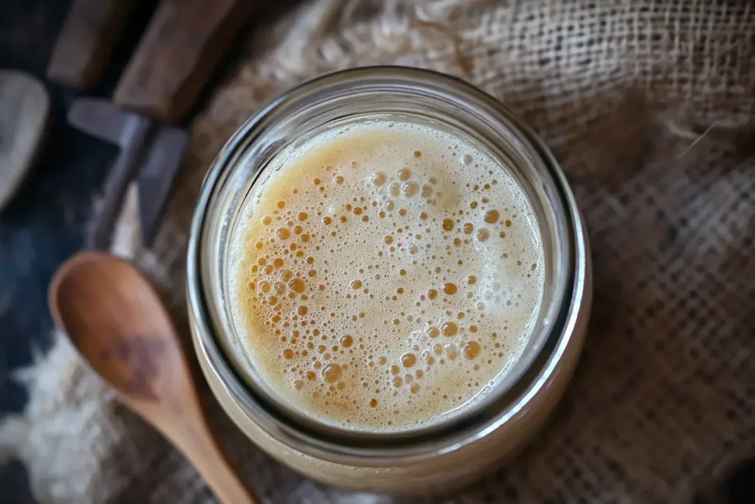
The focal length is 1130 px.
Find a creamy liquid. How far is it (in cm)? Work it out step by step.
Location: (385, 274)
Edges: (260, 373), (509, 176)
Size in pixels = √((509 − 260)² + (373 − 176)²) = 318 px
Actual size ≈ 7.3 cm
Distance = focal length × actual size / size in pixels = 1130 × 7.3 / 318 = 25.9 cm
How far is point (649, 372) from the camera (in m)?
0.290
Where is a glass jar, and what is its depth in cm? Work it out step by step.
Location: (441, 439)
Edges: (347, 70), (432, 487)
Size in pixels = √((432 − 347)² + (487 − 70)²) = 426 px
Actual size ≈ 9.3 cm
Distance = focal length × actual size / size in pixels = 1130 × 9.3 / 426 = 24.7 cm
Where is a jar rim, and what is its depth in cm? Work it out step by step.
Location: (401, 438)
Edges: (186, 272), (579, 287)
Size in pixels = √((579 − 186)² + (287 − 272)²) = 393 px
Actual size ≈ 8.3 cm
Distance = focal length × actual size / size in pixels = 1130 × 8.3 / 393 = 23.9 cm
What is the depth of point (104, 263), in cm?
31.3
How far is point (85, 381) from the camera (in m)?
0.321
